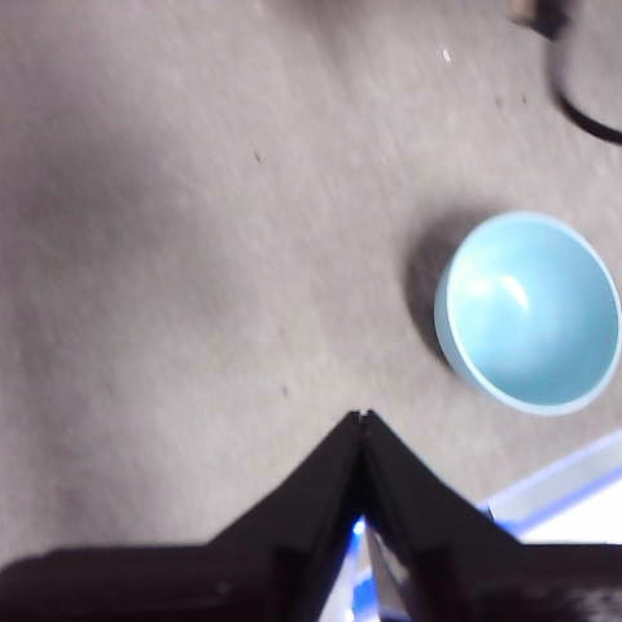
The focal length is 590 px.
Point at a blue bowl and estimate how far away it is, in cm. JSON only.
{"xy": [528, 310], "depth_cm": 39.8}
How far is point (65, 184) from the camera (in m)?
0.32
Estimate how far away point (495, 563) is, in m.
0.06
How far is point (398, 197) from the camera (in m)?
0.39
